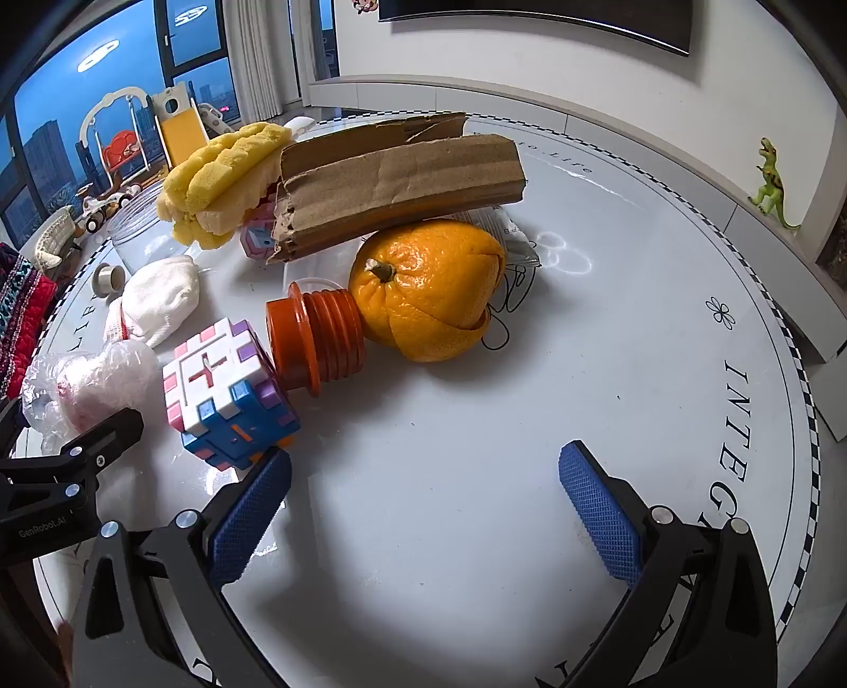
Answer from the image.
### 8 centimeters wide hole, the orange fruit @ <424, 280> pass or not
yes

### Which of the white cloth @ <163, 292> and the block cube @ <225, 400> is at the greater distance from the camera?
the white cloth

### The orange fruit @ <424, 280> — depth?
0.101 meters

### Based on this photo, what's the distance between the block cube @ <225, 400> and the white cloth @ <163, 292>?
0.115 meters

